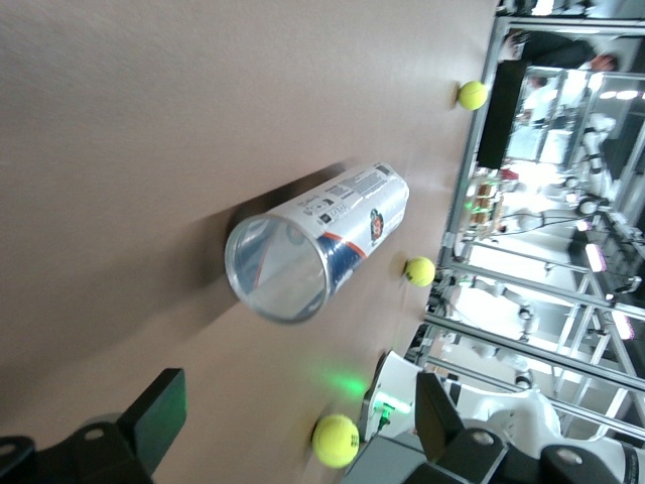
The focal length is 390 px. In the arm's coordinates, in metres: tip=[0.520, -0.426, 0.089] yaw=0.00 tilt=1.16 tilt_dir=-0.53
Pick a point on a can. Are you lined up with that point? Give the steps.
Can: pixel (267, 244)
Spot straight below the gripper: (134, 323)
Offset right in the picture ~ 0.090 m
Offset up in the picture ~ 0.003 m
Picture right, in the arm's axes = (cos(yaw), sin(yaw)) = (cos(0.00), sin(0.00)) = (1.000, 0.000)
Picture up, in the arm's axes = (-sin(yaw), cos(yaw)) = (0.000, 1.000)
Move = offset right * picture right + offset up * picture up = 0.090 * (1.000, 0.000) + 0.003 * (0.000, 1.000) = (0.090, 0.003) m
New position = tip + move = (0.520, -0.426) + (0.090, 0.003) = (0.610, -0.423) m
Distance to move = sqrt(0.090**2 + 0.003**2) = 0.090 m
Lined up (within 0.02 m)? 0.090 >= 0.02, so no
